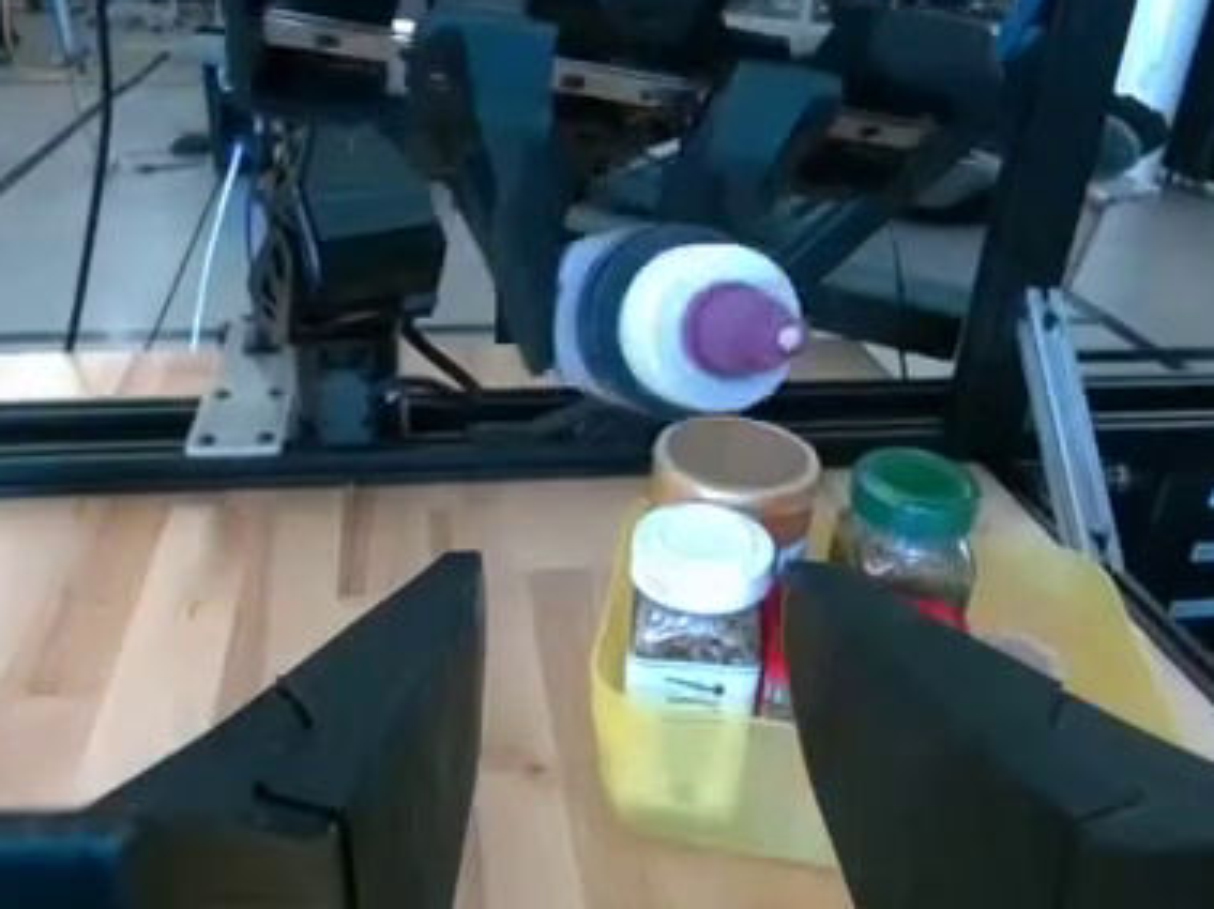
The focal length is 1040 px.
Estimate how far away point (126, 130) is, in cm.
400.5
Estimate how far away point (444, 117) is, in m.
0.244
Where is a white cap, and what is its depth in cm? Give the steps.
Pixel: (701, 547)
Edge pixels: (631, 560), (775, 560)
Size in pixels = 775 − 631 = 144 px
Real size ≈ 4.5 cm
Depth = focal length × real size ÷ size in pixels = 1040 × 4.5 ÷ 144 = 32.5 cm
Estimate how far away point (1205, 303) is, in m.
3.066
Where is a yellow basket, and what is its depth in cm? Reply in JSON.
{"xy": [708, 788], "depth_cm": 34.1}
